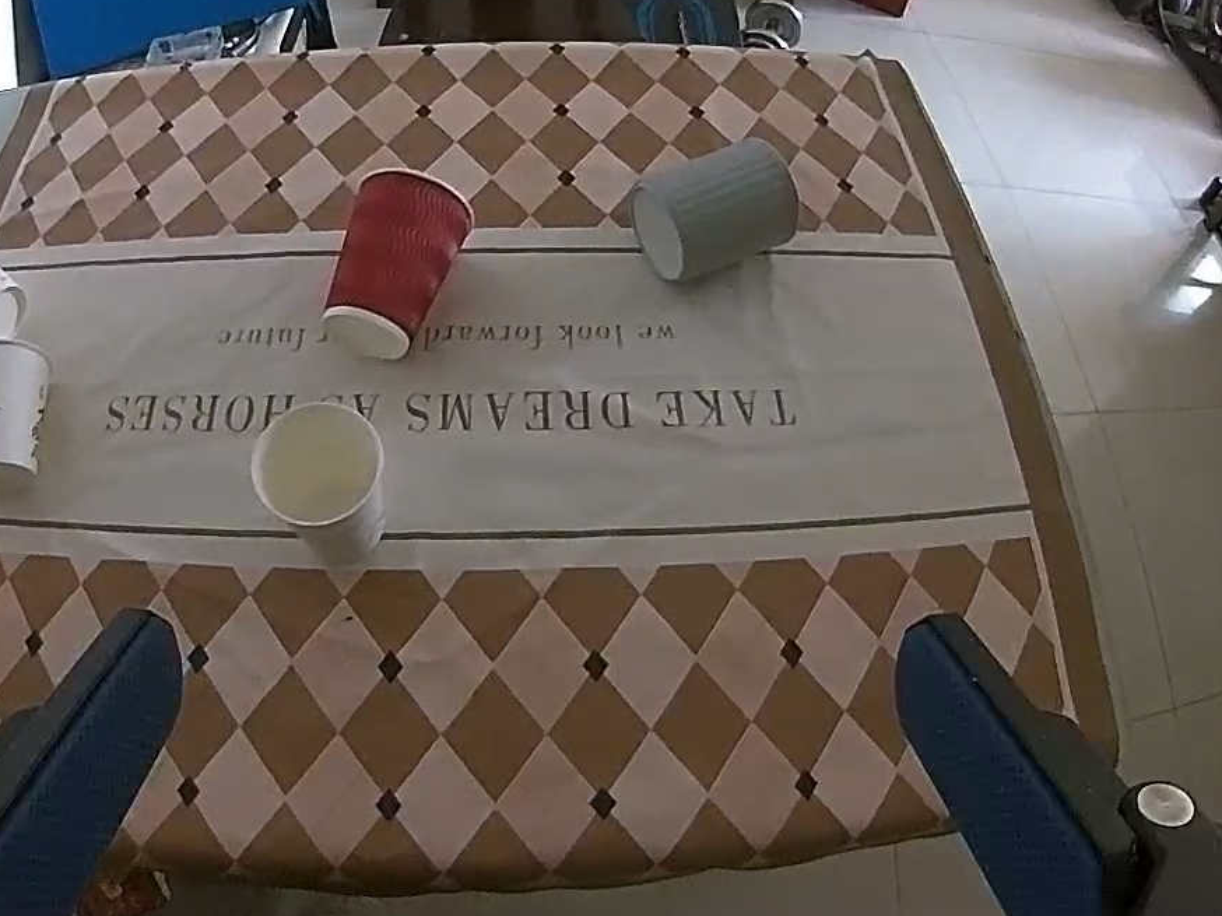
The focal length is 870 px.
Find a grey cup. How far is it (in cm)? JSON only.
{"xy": [713, 228], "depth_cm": 58.2}
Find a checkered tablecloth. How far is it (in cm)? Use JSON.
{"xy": [543, 722], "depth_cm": 46.6}
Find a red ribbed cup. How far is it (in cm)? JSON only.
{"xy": [396, 259], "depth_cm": 55.8}
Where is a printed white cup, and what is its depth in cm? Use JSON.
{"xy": [4, 414], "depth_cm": 49.9}
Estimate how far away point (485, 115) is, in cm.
72.4
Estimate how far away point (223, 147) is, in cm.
70.2
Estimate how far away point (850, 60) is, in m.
0.794
